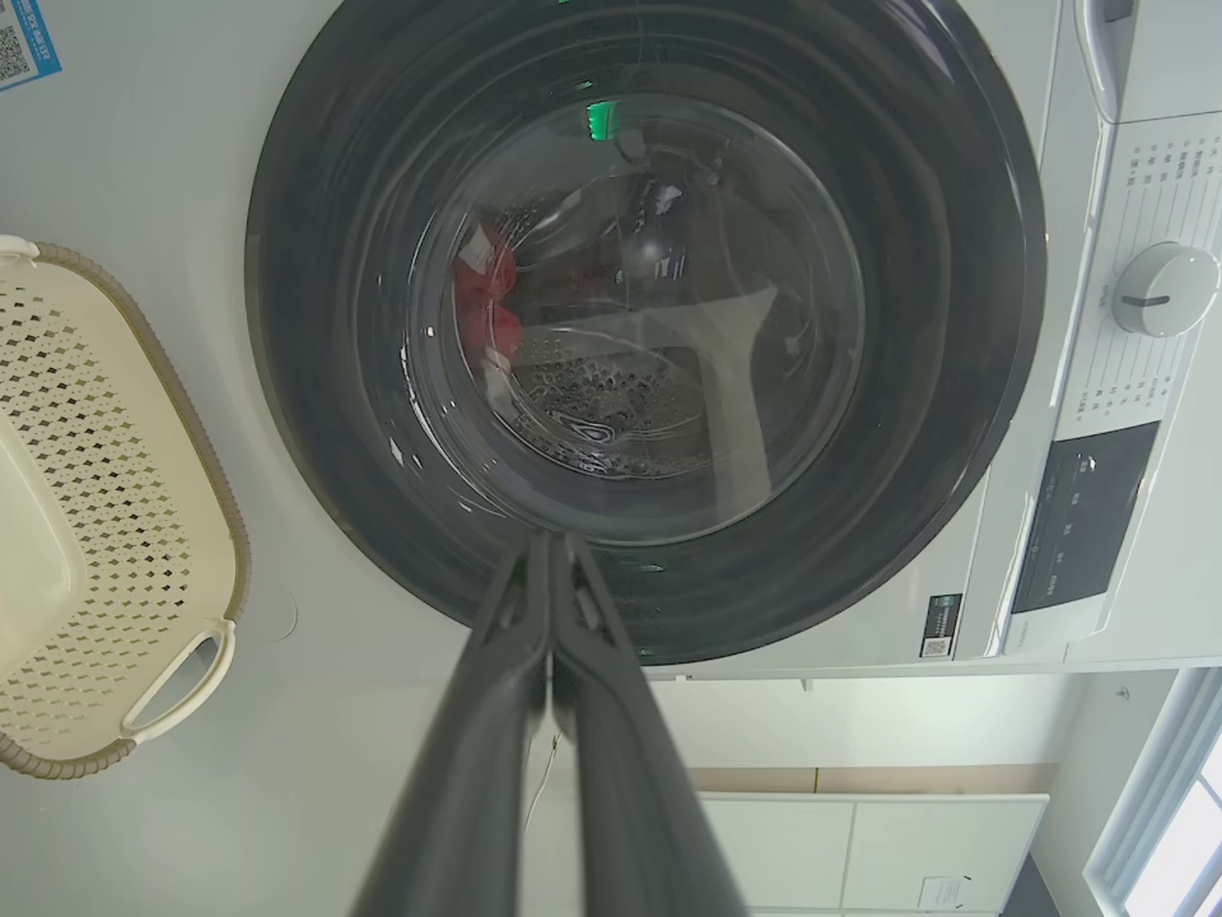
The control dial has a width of 49 mm.
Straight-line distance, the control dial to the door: 301 mm.
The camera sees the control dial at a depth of 319 mm.
